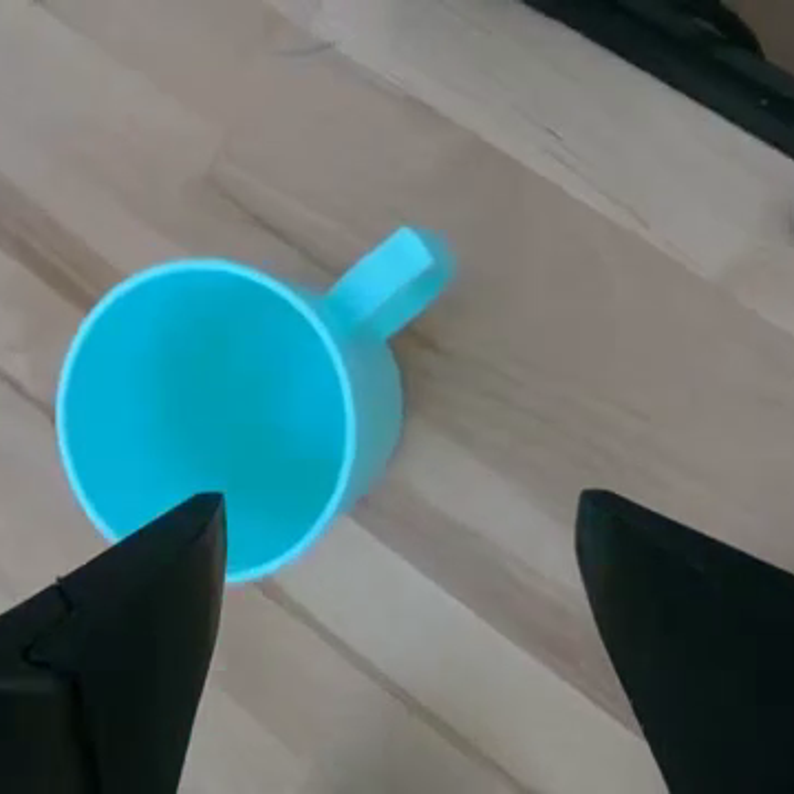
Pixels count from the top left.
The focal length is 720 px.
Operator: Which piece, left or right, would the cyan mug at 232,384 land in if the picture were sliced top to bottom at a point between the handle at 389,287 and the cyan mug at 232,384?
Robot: left
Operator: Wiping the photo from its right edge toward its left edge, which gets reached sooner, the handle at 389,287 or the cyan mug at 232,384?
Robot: the handle
